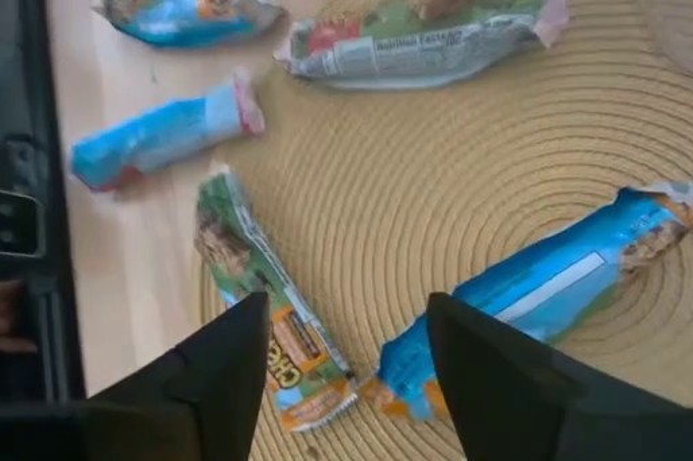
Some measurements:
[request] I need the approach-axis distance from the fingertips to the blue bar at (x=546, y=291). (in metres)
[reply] 0.04 m.
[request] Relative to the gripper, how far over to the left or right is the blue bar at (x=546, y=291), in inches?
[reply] Right by 3 in.
